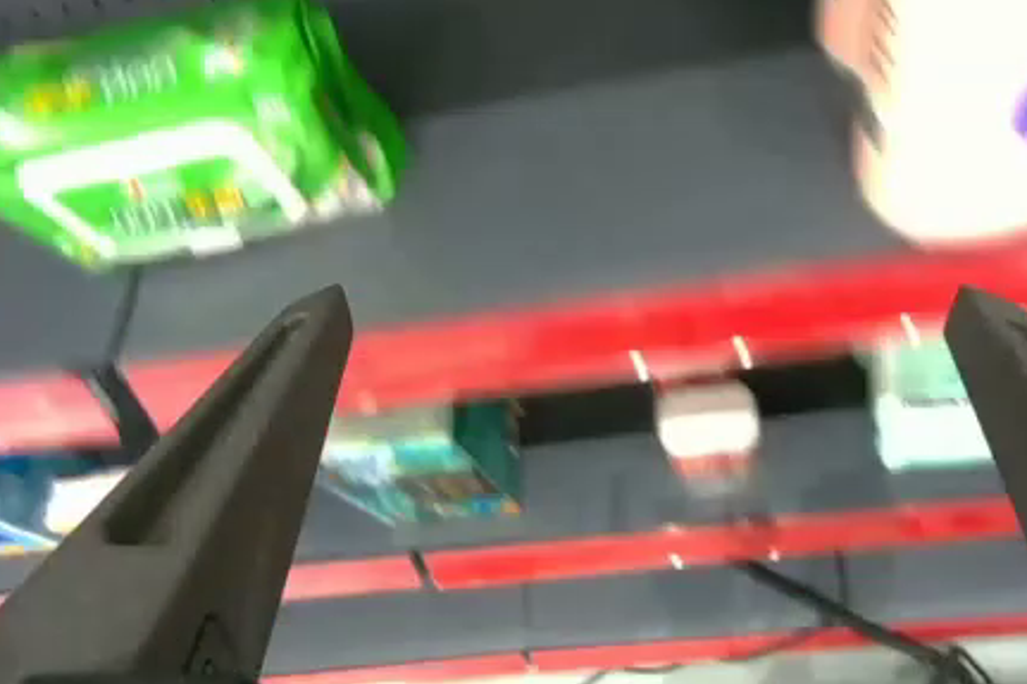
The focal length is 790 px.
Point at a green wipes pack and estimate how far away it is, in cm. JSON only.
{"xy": [175, 137], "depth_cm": 35.0}
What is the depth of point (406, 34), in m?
0.485
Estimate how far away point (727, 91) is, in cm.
41.0
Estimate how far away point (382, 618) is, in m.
1.036
